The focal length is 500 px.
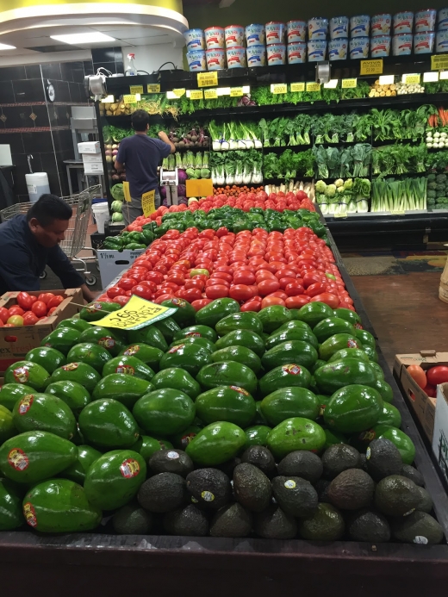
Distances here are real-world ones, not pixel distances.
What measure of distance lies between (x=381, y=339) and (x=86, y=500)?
12.7 feet

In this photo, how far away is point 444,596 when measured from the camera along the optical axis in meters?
1.19

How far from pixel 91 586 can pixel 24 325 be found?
6.92 ft

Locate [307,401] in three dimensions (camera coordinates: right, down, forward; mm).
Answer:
(249, 307, 1483)

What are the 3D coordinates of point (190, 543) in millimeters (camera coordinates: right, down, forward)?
(-82, 602, 1221)

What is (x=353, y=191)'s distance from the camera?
7.44m

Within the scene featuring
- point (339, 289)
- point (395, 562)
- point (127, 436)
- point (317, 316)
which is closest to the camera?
point (395, 562)

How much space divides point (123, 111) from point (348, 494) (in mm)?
7148

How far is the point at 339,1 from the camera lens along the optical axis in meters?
7.72

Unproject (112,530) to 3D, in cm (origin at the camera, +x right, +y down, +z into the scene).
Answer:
(-30, 61, 131)

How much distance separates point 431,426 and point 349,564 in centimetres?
126

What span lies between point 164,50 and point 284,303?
21.9ft

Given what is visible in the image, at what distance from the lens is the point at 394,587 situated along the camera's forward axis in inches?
46.7

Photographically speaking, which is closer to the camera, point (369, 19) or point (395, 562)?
point (395, 562)

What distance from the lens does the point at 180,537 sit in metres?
1.24

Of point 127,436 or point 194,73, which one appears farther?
point 194,73

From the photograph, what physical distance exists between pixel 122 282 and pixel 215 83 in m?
4.69

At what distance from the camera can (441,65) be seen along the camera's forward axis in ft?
22.1

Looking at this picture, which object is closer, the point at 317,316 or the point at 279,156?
the point at 317,316

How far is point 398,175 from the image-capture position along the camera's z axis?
24.8 feet

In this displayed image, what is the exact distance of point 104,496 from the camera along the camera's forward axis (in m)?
1.23

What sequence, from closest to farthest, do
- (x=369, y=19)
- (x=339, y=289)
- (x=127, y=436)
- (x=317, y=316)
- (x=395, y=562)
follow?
(x=395, y=562) → (x=127, y=436) → (x=317, y=316) → (x=339, y=289) → (x=369, y=19)

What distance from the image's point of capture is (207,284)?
2.86 meters
